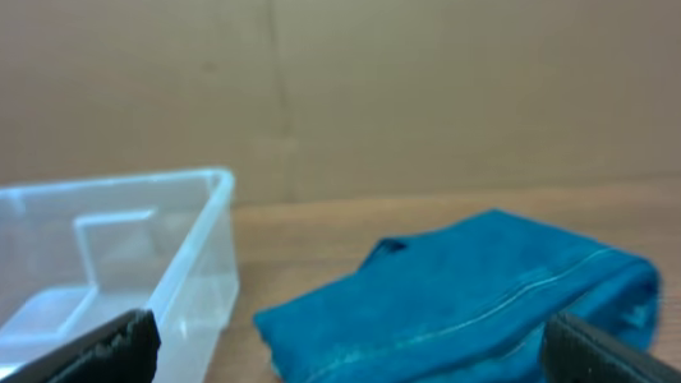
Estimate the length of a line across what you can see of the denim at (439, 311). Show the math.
Actual size ≈ 34.5 cm
Edges: (258, 313), (657, 310)
Size in the image = √((657 − 258)² + (313 − 310)²) = 399 px
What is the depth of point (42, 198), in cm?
43.7
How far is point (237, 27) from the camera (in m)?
0.567
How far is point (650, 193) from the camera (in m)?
0.581
